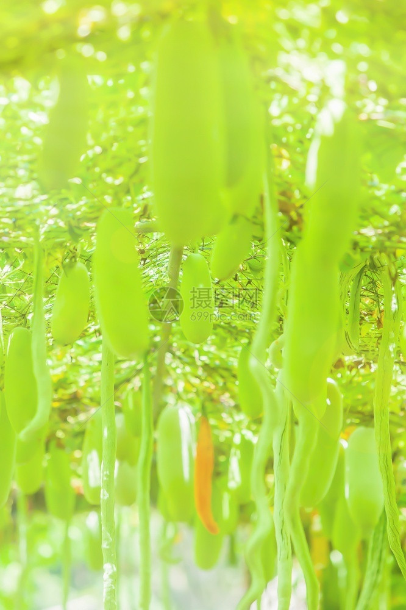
The camera is separated from the long green gourd located at (322, 254) by 5.8 feet.
The hanging green gourd located at (188, 134) lies at roughly 5.4 feet from the camera.
Of the pair the spot at pixel (214, 105) and the spot at pixel (29, 144), the one farther out is the spot at pixel (29, 144).
The spot at pixel (176, 133) appears at a camera distance of 5.4 feet.
The distance between the lens and the spot at pixel (131, 318) is 6.3 feet.
Measured point to point, the spot at pixel (29, 144) and the spot at pixel (131, 318) are 1.8 feet apart.
Measured in 3D, the distance from the long green gourd located at (322, 254) to the hanging green gourd located at (188, 134) is 1.1 feet.
